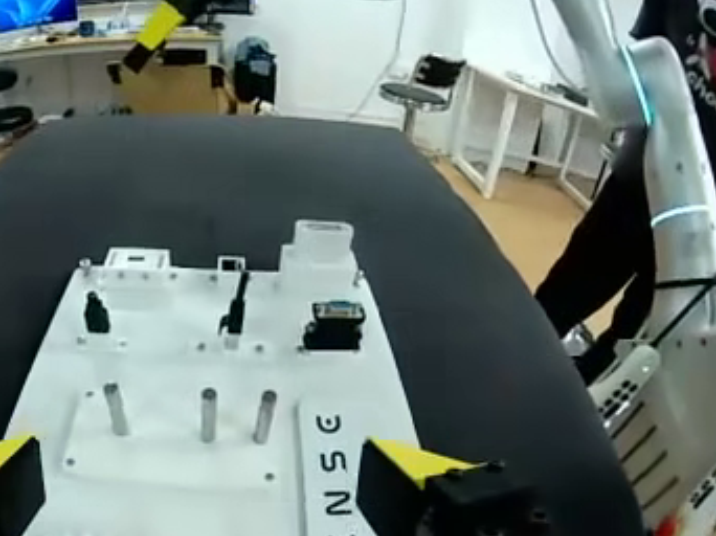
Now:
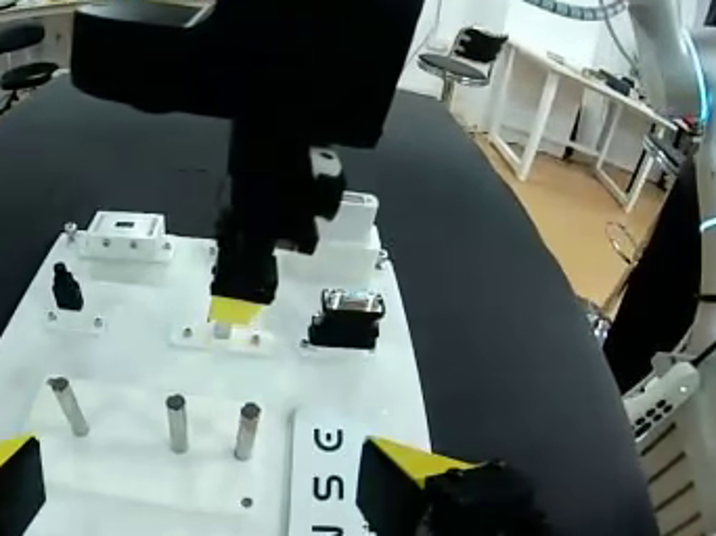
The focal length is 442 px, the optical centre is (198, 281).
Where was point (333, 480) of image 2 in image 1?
[337, 455]
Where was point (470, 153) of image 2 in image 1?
[430, 178]
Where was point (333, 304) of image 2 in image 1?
[322, 314]
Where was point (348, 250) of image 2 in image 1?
[330, 271]
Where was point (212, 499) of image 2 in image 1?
[240, 477]
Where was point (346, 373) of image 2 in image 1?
[338, 371]
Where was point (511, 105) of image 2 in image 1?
[473, 126]
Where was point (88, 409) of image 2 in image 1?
[129, 411]
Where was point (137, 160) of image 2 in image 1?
[133, 201]
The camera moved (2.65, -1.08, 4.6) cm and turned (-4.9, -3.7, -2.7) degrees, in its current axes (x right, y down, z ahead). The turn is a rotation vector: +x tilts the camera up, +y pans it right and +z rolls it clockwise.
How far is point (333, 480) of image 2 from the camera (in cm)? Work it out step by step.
Match in image 1: (337, 455)
Lens distortion: too large to triangulate
Estimated depth: about 18.8 cm
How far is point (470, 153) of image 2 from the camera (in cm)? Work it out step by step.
Match in image 1: (430, 178)
Lens distortion: too large to triangulate
Estimated depth: about 48.7 cm
